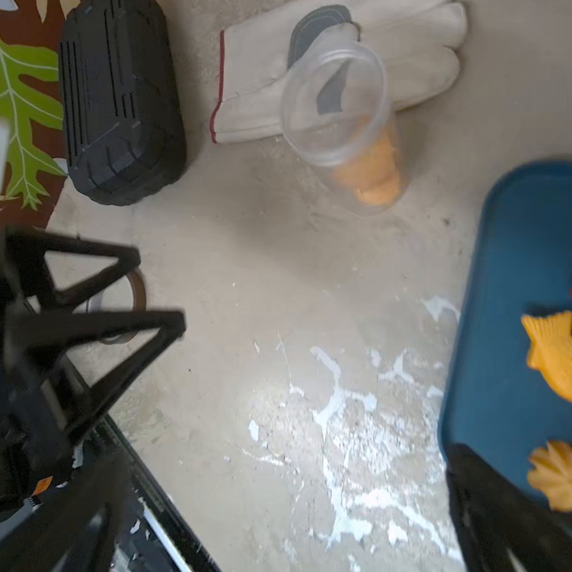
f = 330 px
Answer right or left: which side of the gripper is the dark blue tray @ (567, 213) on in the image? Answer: Right.
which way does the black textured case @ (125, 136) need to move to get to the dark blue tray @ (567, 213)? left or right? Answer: Right.
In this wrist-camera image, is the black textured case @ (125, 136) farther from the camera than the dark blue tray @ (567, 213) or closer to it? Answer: Farther.
